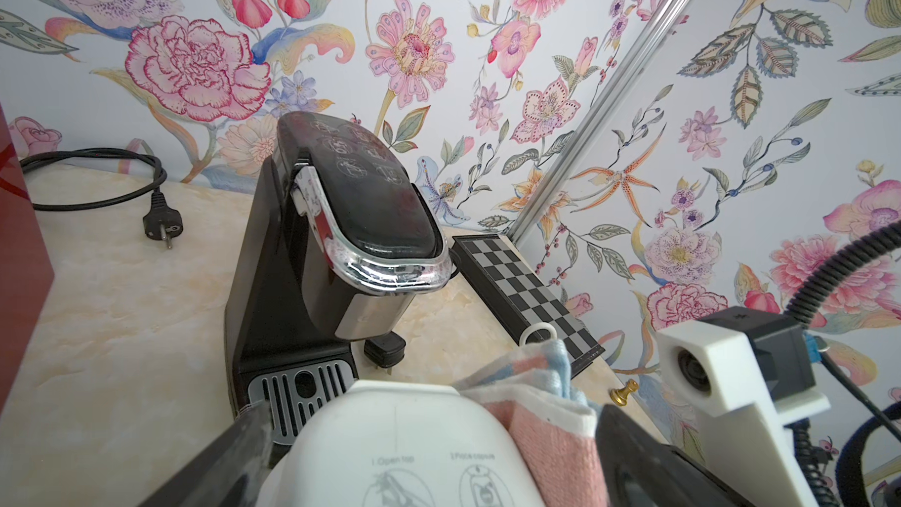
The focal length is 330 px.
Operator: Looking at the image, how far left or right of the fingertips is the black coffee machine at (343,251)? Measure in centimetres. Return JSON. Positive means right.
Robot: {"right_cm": -5.2}
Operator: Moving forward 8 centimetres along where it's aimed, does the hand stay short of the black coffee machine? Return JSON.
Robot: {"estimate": true}
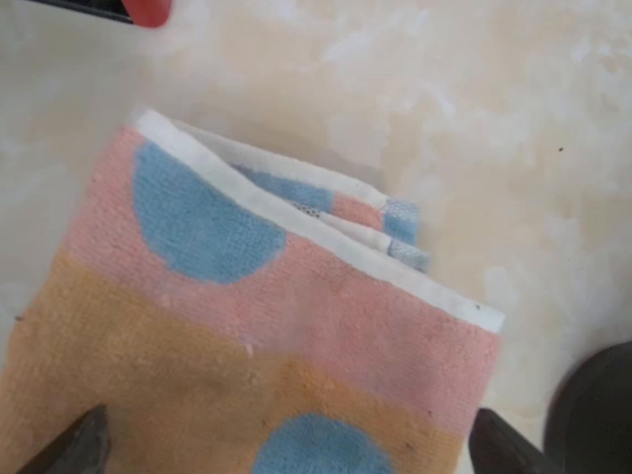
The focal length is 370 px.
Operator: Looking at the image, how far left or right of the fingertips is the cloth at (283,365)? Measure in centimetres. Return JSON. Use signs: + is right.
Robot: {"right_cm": -0.2}
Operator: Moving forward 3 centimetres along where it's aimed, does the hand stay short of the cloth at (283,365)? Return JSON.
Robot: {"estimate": false}
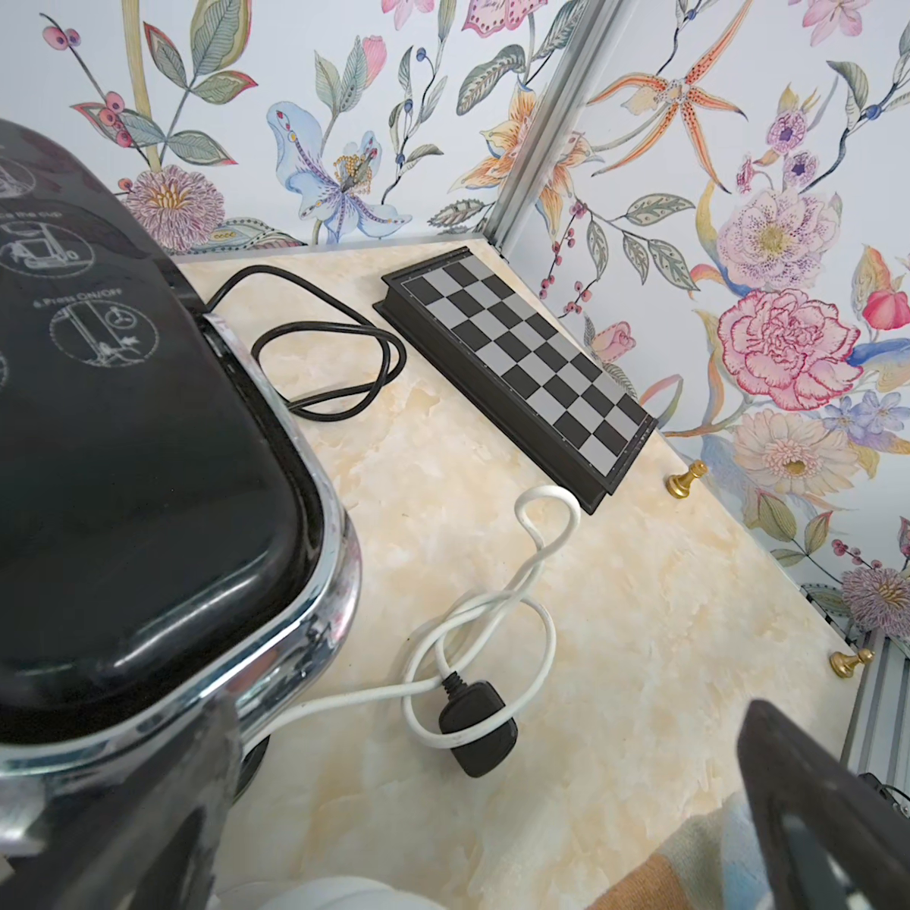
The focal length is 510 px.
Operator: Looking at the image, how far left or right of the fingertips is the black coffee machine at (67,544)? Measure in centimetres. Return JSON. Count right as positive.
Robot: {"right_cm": -8.6}
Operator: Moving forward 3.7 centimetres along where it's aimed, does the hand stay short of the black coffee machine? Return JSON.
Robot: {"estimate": false}
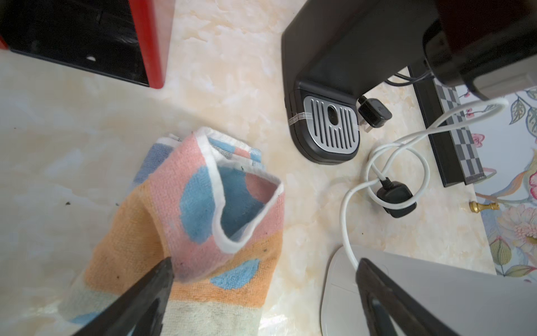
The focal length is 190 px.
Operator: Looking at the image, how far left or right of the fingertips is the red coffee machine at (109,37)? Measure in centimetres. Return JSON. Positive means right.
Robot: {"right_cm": -13.5}
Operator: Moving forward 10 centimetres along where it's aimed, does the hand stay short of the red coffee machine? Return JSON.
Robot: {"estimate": true}
